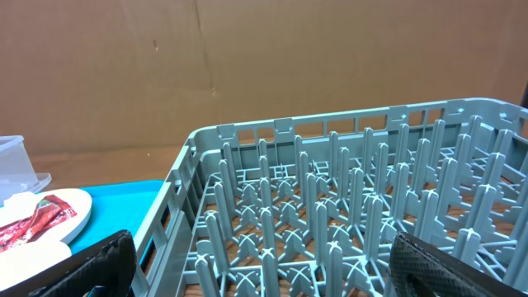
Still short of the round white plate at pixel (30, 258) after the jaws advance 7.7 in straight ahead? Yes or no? No.
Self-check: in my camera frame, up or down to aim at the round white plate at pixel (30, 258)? down
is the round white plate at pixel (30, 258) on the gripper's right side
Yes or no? No.
